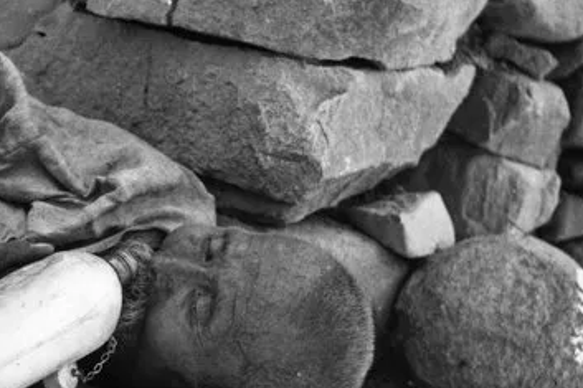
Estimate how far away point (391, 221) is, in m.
4.008
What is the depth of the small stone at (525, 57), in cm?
437.5
